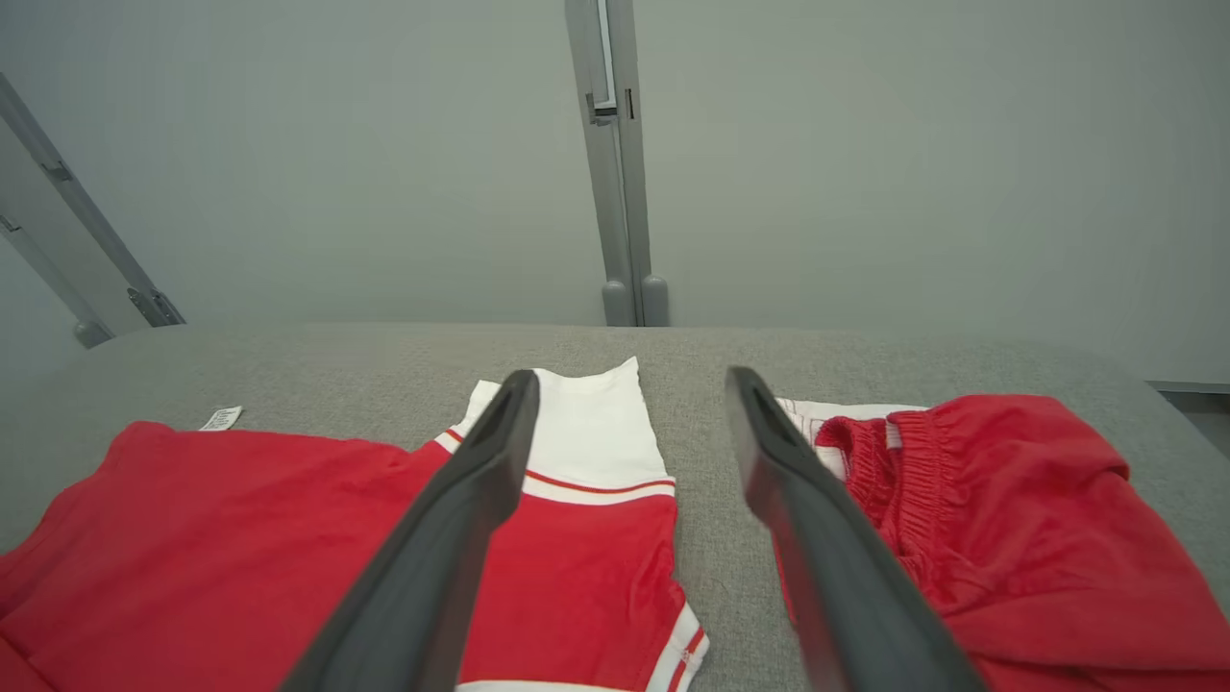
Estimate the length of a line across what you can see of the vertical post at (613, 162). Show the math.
Real size ≈ 6.4 cm
Edge pixels: (589, 166), (643, 159)
Apparent size = √((643 - 589)² + (166 - 159)²) = 54 px
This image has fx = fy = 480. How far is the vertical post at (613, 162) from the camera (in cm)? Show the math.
Depth = focal length × real size / apparent size = 480 × 6.4 / 54 = 56.9 cm
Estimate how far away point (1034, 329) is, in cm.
59.8
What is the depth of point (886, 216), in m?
0.548
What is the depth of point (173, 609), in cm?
21.9
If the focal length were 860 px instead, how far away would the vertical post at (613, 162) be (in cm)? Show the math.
Depth = focal length × real size / apparent size = 860 × 6.4 / 54 = 101.9 cm
